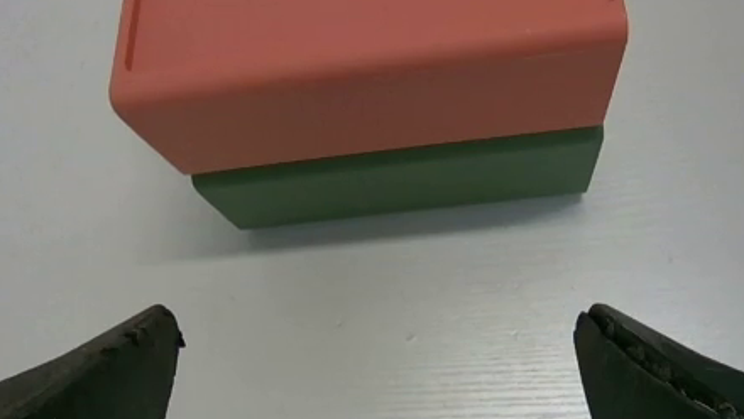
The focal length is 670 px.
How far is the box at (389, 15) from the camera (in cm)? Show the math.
Real size ≈ 19.7 cm
Opposite edges: (122, 15), (626, 15)
Size in pixels = 626 − 122 = 504 px
Depth = focal length × real size / size in pixels = 670 × 19.7 / 504 = 26.2 cm
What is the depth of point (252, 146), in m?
0.290
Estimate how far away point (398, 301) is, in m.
0.356
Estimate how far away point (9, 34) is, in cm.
47.9
